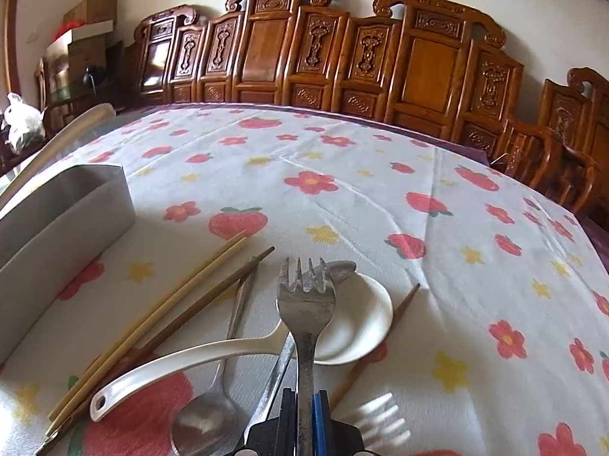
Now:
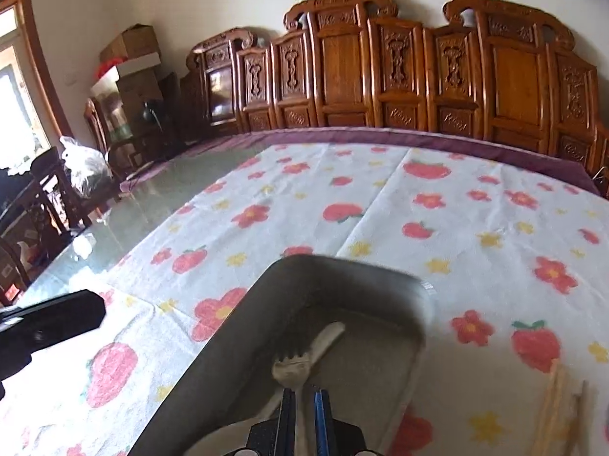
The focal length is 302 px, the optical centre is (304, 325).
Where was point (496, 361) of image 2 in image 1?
[183, 230]
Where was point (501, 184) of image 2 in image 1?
[325, 132]
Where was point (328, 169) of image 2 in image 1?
[178, 125]
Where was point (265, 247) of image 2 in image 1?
hidden
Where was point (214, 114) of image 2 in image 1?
[146, 83]
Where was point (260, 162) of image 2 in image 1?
[139, 122]
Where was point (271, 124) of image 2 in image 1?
[191, 97]
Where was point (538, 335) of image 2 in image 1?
[244, 216]
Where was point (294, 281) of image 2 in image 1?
[72, 185]
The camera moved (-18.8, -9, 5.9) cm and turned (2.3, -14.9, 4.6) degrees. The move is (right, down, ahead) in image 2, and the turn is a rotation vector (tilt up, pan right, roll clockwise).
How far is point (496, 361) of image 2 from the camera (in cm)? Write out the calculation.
Match in image 1: (183, 230)
Lens distortion: too large to triangulate
Estimated depth ~ 19.1 cm
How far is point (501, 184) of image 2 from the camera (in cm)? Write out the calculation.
Match in image 1: (325, 132)
Lens distortion: too large to triangulate
Estimated depth ~ 35.6 cm
